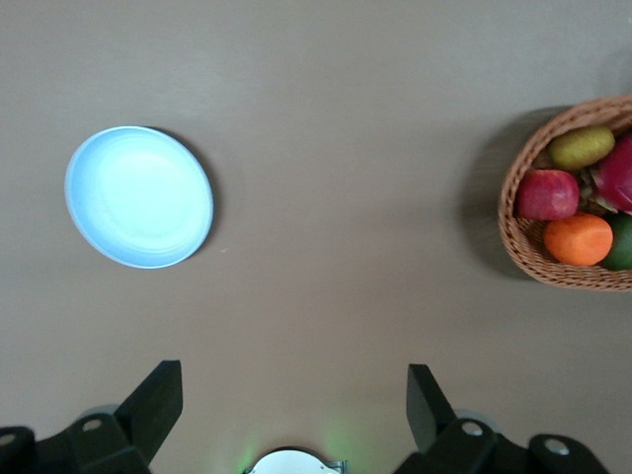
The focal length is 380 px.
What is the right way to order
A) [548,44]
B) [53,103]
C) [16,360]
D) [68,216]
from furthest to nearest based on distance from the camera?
[16,360]
[68,216]
[53,103]
[548,44]

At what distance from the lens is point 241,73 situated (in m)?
0.493

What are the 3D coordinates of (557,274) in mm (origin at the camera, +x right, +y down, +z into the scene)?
(321, 44, 512)

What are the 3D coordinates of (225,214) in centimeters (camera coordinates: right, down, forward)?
(-13.5, -3.8, 55.4)

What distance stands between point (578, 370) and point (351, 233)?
1.467ft

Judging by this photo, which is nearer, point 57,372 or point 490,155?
point 490,155

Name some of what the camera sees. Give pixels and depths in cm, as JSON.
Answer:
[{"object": "blue plate", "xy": [139, 196], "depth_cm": 54.3}, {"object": "red apple", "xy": [545, 194], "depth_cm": 45.3}]

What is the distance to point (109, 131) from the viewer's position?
1.645ft

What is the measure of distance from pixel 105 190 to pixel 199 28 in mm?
257

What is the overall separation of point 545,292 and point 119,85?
2.224ft

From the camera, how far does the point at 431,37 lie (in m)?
0.474

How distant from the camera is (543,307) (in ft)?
1.937

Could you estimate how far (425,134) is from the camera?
0.512 m

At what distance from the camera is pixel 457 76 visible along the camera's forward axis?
19.22 inches

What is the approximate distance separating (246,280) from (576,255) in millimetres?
452

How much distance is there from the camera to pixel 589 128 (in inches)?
17.79

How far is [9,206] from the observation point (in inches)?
21.95

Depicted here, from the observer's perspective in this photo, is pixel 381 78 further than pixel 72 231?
No
